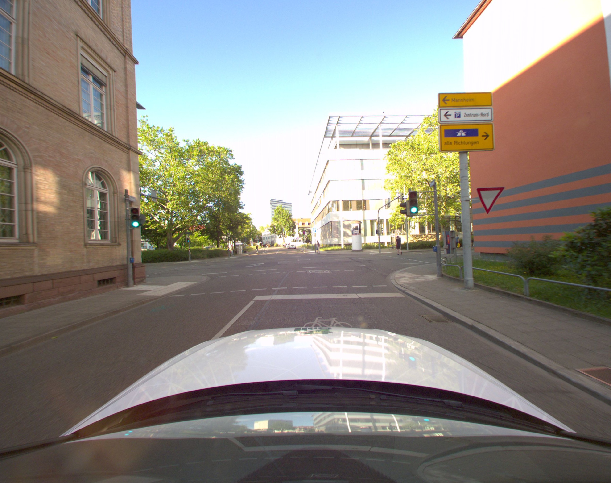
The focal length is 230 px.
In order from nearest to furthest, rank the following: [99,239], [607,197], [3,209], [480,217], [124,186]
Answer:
[3,209] < [607,197] < [99,239] < [124,186] < [480,217]

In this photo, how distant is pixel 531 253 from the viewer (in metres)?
6.37

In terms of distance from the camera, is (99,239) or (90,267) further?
(99,239)

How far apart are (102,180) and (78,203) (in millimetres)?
1853

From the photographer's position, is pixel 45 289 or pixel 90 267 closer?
pixel 45 289

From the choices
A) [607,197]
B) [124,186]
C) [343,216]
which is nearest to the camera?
[607,197]

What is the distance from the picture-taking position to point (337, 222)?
42397 mm

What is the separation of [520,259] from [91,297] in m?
13.3

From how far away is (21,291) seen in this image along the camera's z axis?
19.0 feet

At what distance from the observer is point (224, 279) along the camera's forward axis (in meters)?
11.0

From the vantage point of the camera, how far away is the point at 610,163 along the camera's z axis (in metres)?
6.81

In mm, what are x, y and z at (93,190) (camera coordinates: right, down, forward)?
(-7996, -1809, 8452)

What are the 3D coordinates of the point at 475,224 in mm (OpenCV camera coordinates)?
(8690, -795, 12003)

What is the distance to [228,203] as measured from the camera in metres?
28.5

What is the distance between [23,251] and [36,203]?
1.36 m

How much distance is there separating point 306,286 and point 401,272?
4992mm

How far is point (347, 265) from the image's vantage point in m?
14.0

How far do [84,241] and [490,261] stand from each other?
1603 cm

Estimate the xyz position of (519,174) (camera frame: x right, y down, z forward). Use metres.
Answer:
(8.77, -2.69, 9.55)

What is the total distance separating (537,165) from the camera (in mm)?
8870

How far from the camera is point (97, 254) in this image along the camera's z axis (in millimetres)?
8204

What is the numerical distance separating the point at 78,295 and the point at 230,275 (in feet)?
18.8

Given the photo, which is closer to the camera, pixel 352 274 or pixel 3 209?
pixel 3 209
